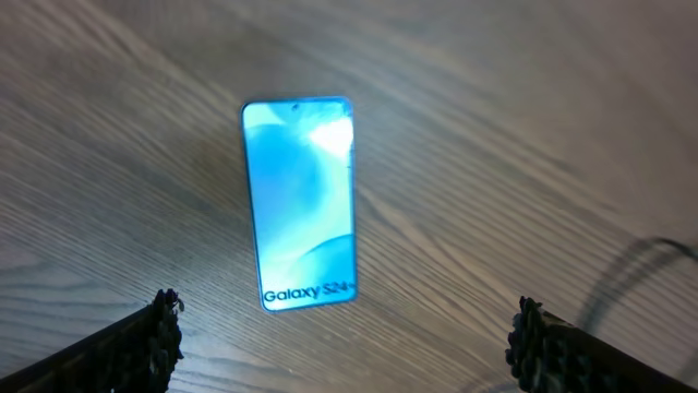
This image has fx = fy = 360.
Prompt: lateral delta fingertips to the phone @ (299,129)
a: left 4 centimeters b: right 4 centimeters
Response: a: left 4 centimeters

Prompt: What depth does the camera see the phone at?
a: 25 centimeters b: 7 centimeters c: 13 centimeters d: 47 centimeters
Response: a: 25 centimeters

